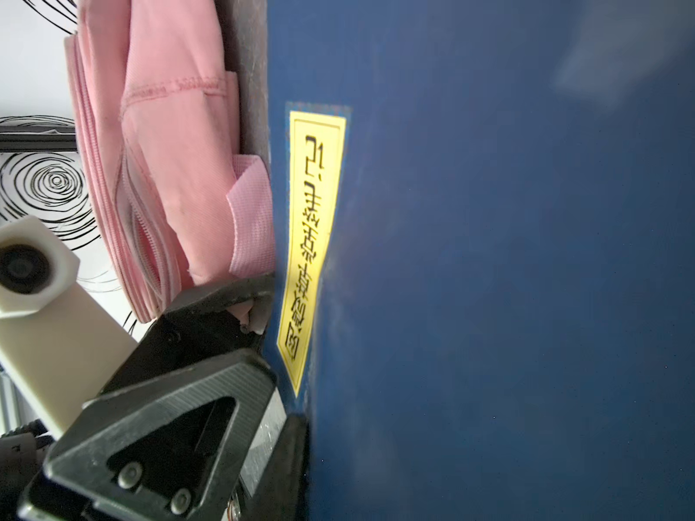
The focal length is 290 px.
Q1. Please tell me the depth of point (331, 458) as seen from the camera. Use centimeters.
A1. 7.7 centimeters.

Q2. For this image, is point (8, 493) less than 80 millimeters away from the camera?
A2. No.

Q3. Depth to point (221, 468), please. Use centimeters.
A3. 10.0 centimeters.

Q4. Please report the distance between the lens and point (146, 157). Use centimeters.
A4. 13.7 centimeters.

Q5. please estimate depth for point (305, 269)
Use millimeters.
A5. 102 millimeters.

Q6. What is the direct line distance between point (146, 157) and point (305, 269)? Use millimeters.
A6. 107 millimeters.

